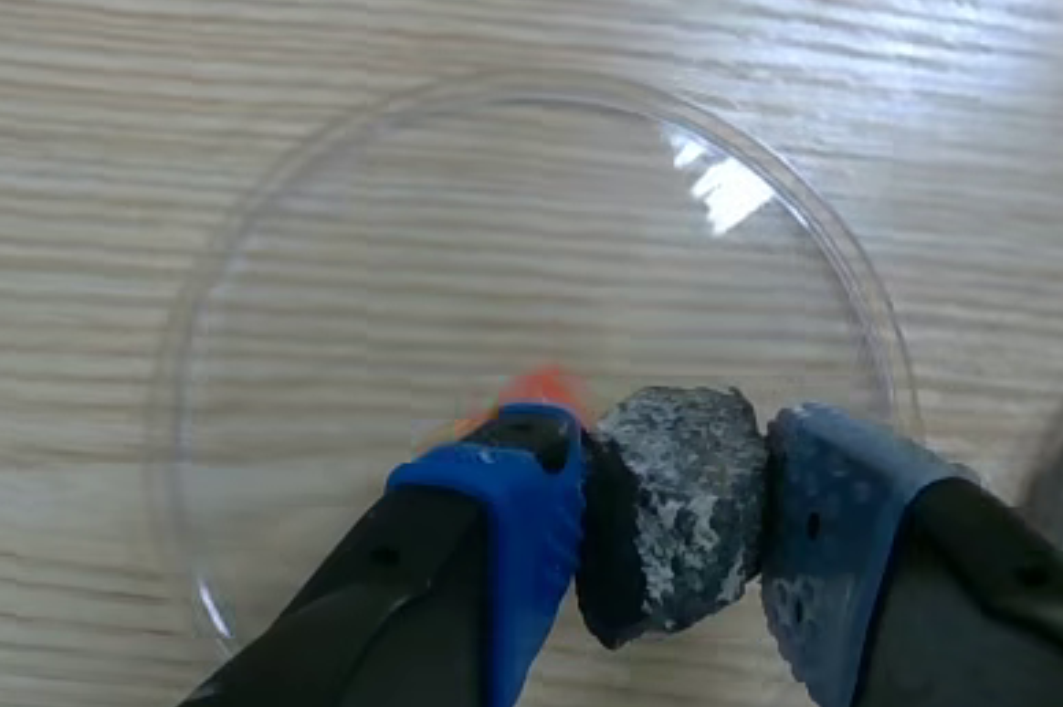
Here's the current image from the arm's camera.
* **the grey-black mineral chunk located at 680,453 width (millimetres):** 22
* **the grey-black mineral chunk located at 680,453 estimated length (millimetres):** 32
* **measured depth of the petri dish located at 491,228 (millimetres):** 142
